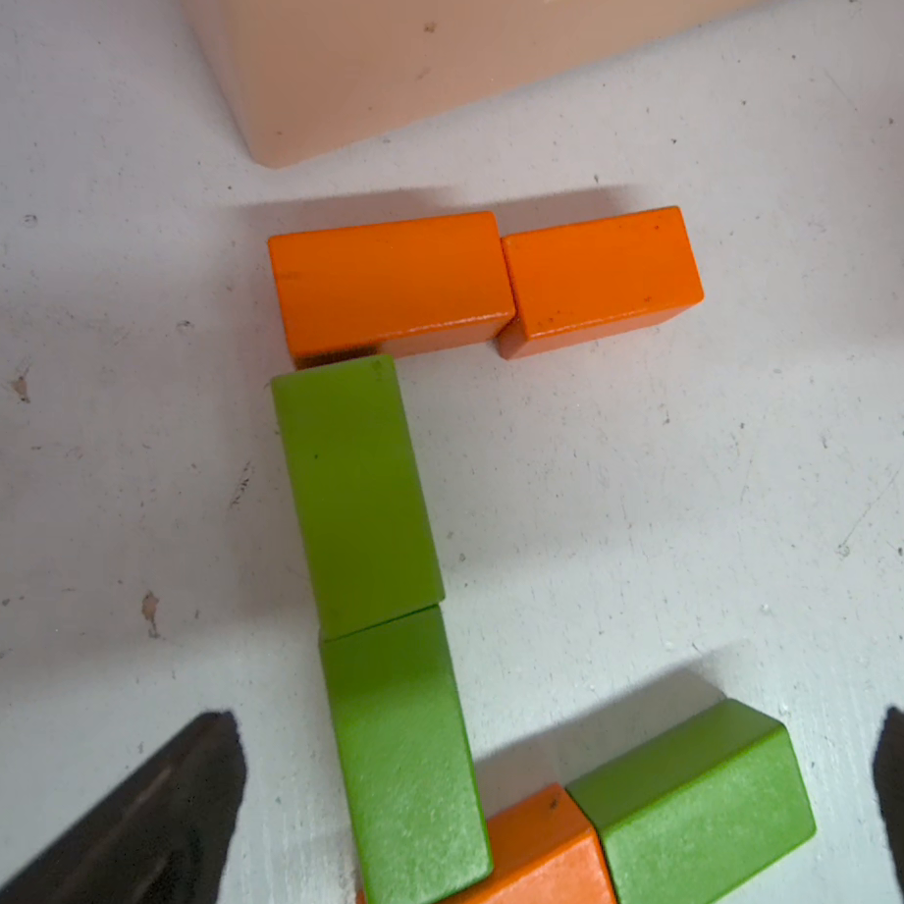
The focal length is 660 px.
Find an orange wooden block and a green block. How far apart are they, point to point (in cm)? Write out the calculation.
Orange wooden block: at (401, 288), depth ≈ 16.8 cm
Green block: at (696, 808), depth ≈ 17.1 cm
Difference in the image plane ≈ 14.7 cm
Depth difference = 17.1 − 16.8 = 0.3 cm
Total distance = √(difference in the image plane² + depth difference²) = √(14.7² + 0.3²) = 14.7 cm
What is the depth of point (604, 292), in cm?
18.5
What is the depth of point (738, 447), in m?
0.223
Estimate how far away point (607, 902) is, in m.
0.159
